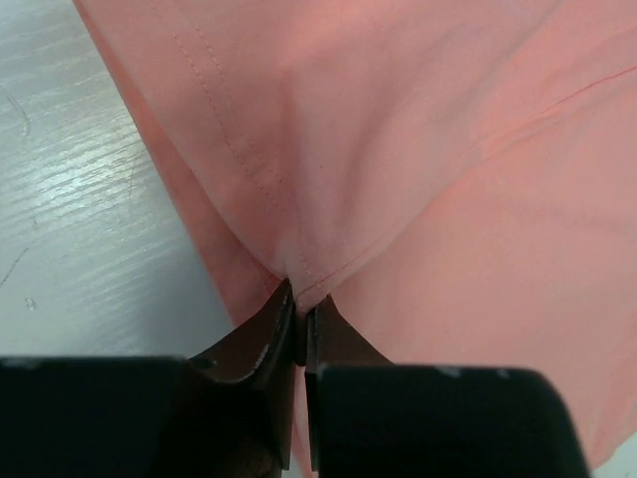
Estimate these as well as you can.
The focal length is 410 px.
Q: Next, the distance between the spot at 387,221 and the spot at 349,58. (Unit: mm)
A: Around 62 mm.
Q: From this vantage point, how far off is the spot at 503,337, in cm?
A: I'd estimate 19.3 cm.
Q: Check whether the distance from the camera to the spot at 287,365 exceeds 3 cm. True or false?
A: true
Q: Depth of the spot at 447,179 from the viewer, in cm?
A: Maybe 16.6 cm.
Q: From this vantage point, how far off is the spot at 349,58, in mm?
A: About 147 mm from the camera.
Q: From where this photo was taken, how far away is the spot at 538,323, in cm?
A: Close to 19.8 cm.
